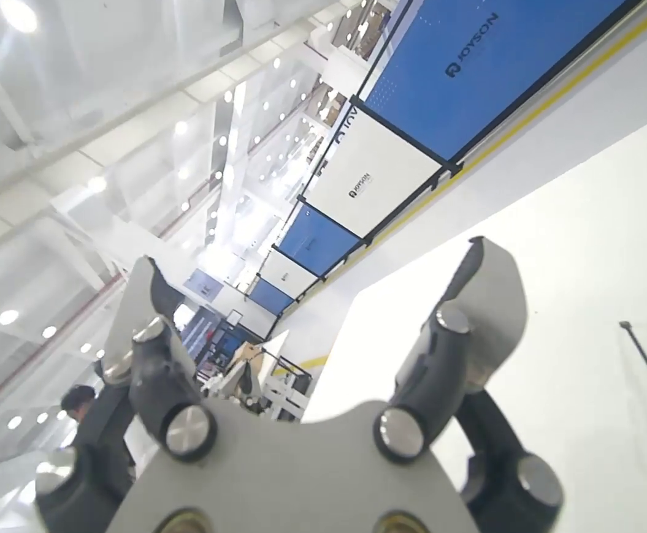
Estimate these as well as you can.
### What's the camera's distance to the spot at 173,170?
4266 mm.

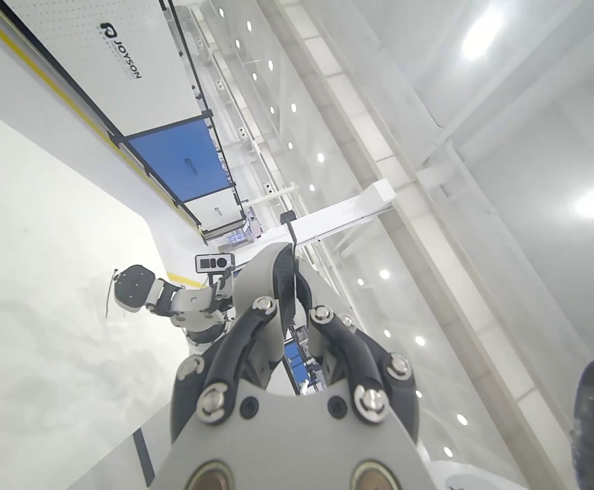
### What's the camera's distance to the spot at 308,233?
2937 mm.

